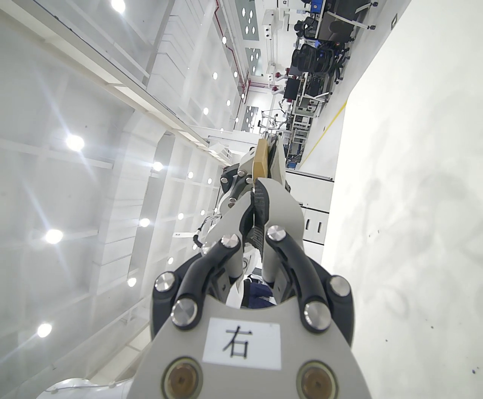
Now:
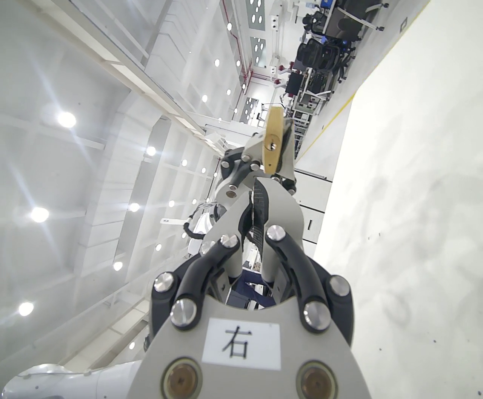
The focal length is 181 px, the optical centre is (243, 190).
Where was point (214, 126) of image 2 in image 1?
[216, 136]
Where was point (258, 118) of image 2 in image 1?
[259, 126]
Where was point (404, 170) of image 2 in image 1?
[395, 170]
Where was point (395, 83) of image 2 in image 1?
[381, 87]
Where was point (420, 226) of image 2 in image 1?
[412, 222]
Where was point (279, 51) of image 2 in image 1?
[274, 58]
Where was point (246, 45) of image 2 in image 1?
[241, 56]
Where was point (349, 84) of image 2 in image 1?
[346, 84]
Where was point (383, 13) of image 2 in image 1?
[373, 12]
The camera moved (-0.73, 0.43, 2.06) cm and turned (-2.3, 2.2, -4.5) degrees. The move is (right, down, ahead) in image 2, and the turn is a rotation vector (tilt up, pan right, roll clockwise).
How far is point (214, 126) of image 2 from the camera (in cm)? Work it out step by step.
In image 1: (216, 136)
Lens distortion: small
Corrected for the turn = (216, 136) rotated by (2.3, -2.2, 4.5) degrees = (213, 125)
Shift in x = 213 − 214 = -1 px, too small to triangulate
Estimated depth ≈ 530.0 cm
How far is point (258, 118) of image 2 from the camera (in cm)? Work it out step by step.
In image 1: (259, 126)
Lens distortion: small
Corrected for the turn = (259, 126) rotated by (2.3, -2.2, 4.5) degrees = (258, 119)
Shift in y = 119 − 118 = 1 px, too small to triangulate
Estimated depth ≈ 617.4 cm
